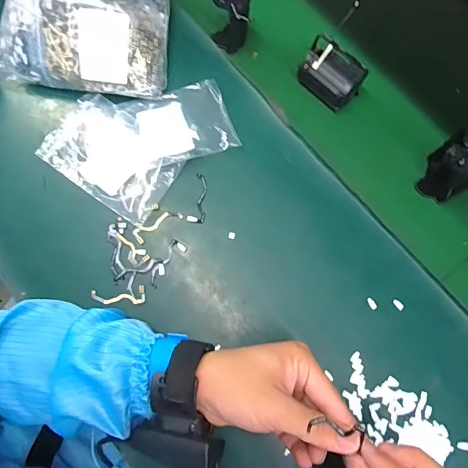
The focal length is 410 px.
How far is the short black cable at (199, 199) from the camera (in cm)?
43.5
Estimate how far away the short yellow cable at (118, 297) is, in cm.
41.1
